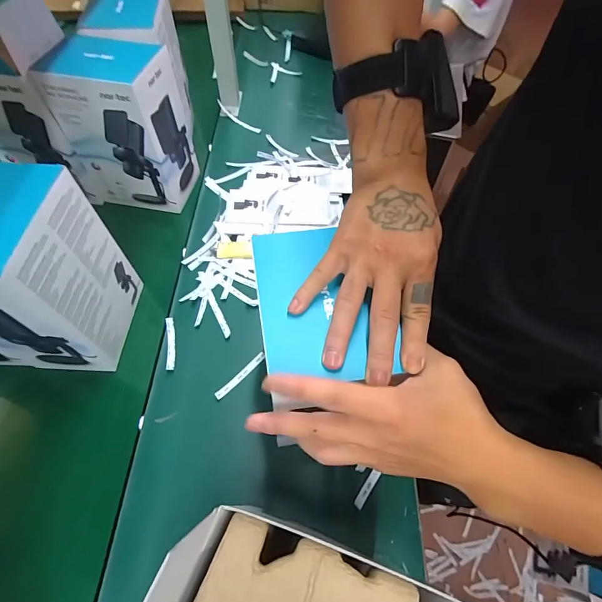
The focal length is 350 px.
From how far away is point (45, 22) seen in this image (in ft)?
1.62

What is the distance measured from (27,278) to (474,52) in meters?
1.49

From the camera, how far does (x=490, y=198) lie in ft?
0.78

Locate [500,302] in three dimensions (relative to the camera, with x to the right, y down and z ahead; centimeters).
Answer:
(14.4, 0.1, 25.6)

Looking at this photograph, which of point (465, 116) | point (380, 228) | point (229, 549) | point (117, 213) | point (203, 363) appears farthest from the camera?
point (465, 116)

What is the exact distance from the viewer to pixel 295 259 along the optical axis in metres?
0.32

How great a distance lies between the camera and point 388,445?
235 mm

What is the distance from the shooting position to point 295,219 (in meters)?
0.62

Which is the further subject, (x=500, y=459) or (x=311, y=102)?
(x=311, y=102)

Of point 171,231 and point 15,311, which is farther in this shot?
point 171,231

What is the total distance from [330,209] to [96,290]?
0.40m

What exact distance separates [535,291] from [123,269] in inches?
19.35

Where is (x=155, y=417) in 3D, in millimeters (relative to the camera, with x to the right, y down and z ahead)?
(-189, 151, 461)

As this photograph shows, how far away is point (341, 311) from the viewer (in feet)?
0.84

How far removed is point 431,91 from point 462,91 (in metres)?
1.23

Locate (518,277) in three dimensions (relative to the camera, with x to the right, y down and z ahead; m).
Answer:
(0.146, -0.016, 0.239)

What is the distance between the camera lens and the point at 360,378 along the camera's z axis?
0.848 feet

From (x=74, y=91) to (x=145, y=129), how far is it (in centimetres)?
9.6

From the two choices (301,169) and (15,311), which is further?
(301,169)

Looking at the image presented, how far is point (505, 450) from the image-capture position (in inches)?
8.83

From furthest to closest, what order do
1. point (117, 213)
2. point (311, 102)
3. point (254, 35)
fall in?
point (254, 35)
point (311, 102)
point (117, 213)

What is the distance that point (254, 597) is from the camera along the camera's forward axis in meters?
0.20

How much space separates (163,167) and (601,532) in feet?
2.14
